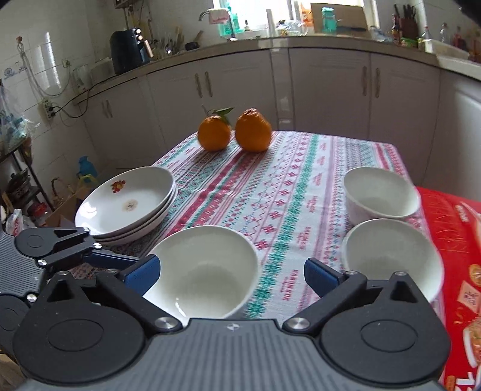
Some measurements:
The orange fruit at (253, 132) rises 0.084 m from the tabletop.
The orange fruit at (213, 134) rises 0.076 m from the tabletop.
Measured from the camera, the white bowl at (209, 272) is 0.233 m away.
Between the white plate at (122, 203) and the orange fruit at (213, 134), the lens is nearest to the white plate.
